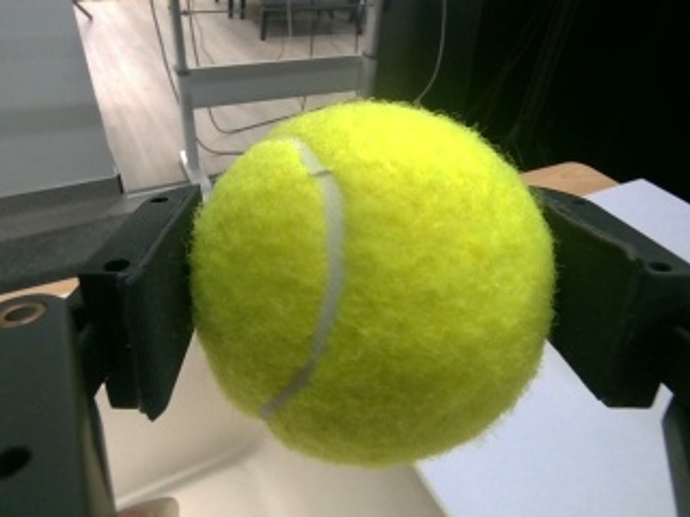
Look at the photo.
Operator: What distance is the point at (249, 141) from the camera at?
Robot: 213.9 cm
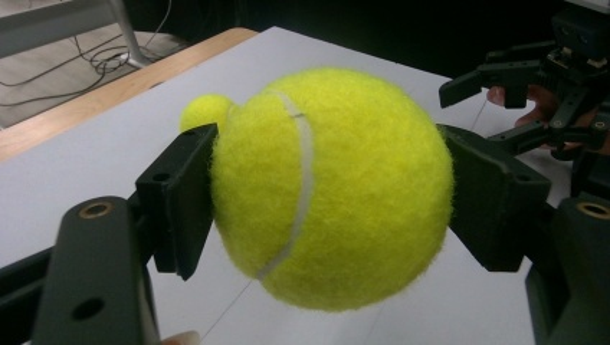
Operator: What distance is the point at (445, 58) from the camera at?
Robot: 108.4 cm
